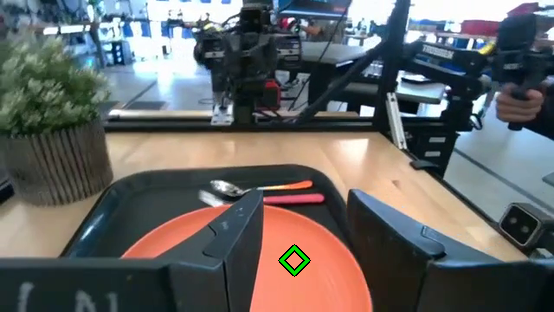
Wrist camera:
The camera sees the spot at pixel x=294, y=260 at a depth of 326 millimetres.
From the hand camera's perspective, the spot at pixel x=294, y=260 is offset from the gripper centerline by 167 millimetres down.
